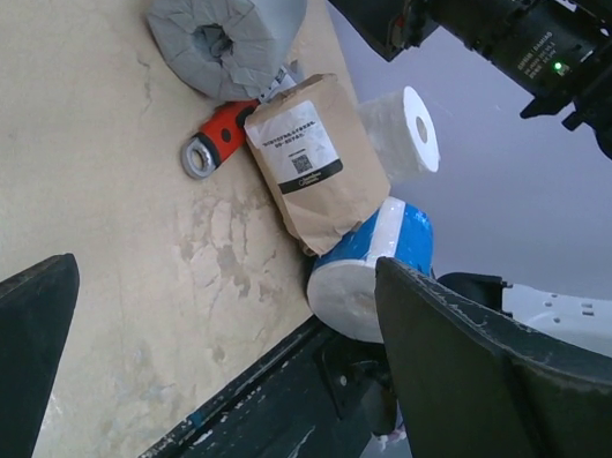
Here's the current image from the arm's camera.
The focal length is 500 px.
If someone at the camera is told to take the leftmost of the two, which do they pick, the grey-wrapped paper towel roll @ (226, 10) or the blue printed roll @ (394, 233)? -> the grey-wrapped paper towel roll
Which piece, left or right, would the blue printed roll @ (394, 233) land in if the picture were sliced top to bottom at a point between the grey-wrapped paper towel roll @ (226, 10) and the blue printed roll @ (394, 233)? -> right
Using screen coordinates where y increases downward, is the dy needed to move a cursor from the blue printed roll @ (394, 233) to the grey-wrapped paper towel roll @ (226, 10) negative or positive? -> negative
